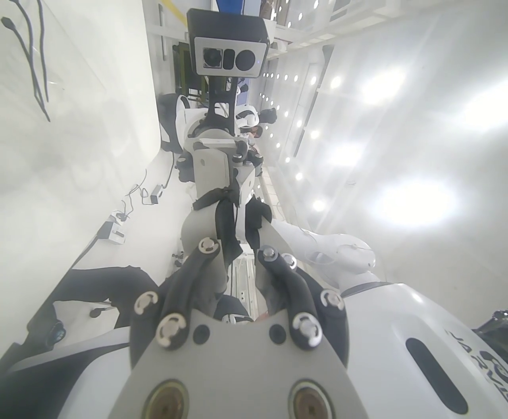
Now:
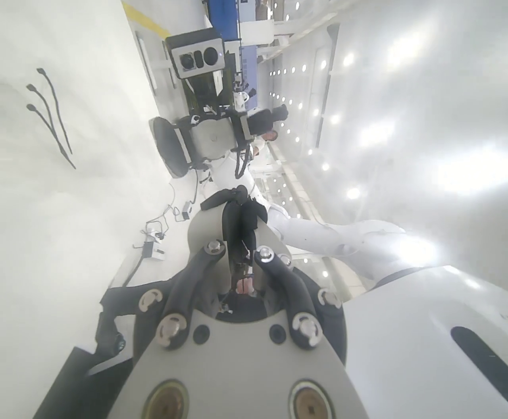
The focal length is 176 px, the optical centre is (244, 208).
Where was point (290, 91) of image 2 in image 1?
[279, 97]
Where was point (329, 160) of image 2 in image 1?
[303, 171]
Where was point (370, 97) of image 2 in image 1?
[348, 121]
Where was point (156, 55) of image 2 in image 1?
[150, 18]
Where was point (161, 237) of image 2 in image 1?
[123, 218]
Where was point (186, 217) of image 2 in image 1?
[155, 201]
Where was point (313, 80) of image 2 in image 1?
[302, 92]
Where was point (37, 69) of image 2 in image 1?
out of view
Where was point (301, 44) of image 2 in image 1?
[297, 54]
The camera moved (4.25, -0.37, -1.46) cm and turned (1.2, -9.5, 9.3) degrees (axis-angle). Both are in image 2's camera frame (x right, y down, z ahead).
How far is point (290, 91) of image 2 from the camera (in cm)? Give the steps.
Match in image 1: (279, 97)
Lens distortion: small
With the camera's turn undone = (279, 97) rotated by (-1.2, 9.5, -9.3) degrees = (291, 91)
Parallax in x = 291 - 290 = 1 px, too small to triangulate
Depth by eye ≈ 611.2 cm
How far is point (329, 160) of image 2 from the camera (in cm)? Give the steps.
Match in image 1: (303, 171)
Lens distortion: small
With the camera's turn undone = (303, 171) rotated by (-1.2, 9.5, -9.3) degrees = (330, 160)
Parallax in x = 330 - 329 = 1 px, too small to triangulate
Depth by eye ≈ 516.7 cm
